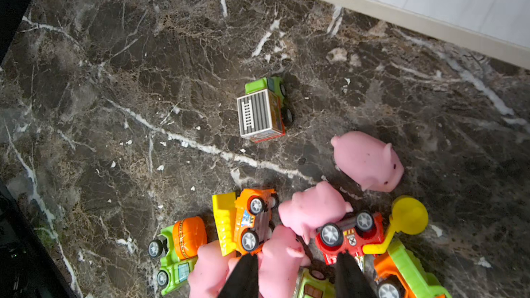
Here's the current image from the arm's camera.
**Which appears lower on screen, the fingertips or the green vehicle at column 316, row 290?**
The green vehicle at column 316, row 290.

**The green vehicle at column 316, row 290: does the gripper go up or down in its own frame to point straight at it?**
down

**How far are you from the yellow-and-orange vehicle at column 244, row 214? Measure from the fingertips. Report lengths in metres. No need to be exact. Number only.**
0.09

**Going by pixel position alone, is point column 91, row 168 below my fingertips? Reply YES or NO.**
NO.

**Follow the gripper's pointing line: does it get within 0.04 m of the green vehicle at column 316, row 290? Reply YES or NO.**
NO.

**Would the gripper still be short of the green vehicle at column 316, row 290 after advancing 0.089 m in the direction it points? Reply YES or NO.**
NO.

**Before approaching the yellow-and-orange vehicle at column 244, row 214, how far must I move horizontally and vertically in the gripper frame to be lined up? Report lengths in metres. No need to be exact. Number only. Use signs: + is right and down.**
-0.04, 0.05

